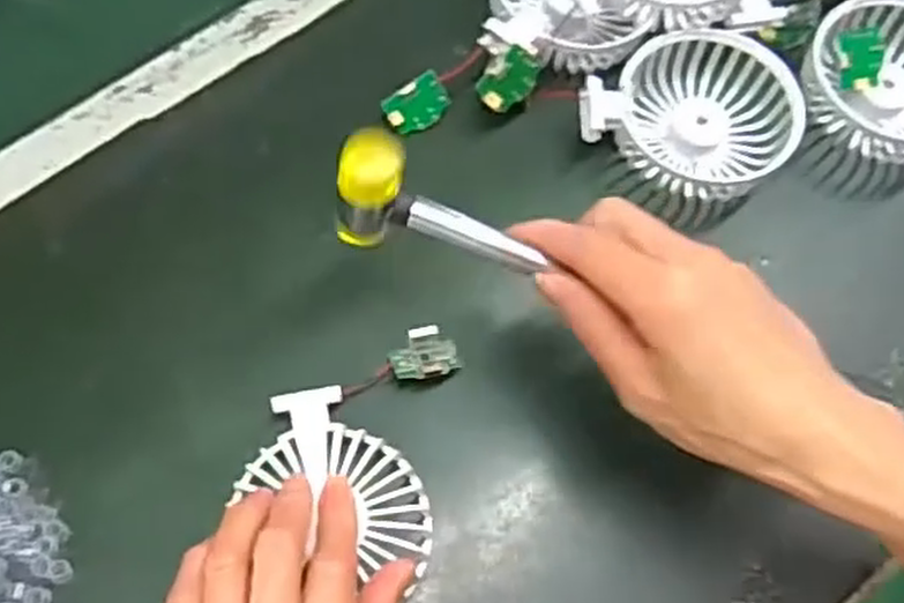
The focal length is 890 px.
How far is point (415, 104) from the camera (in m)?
0.463
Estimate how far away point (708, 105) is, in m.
0.448
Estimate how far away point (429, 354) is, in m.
0.409
